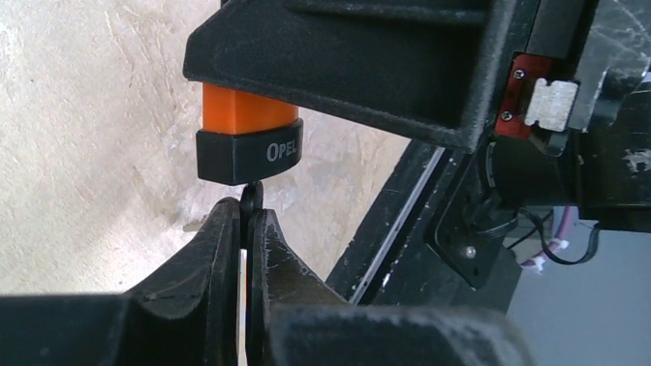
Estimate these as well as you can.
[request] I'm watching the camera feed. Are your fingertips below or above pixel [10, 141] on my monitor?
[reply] The fingertips appear below pixel [10, 141] in the photo.
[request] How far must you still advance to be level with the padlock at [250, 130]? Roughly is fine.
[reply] About 7 millimetres along the axis.
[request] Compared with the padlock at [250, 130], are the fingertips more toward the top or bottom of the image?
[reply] The fingertips are closer to the bottom edge than the padlock at [250, 130].
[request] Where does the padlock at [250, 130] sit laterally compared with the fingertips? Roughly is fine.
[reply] Looks like 2 millimetres right.
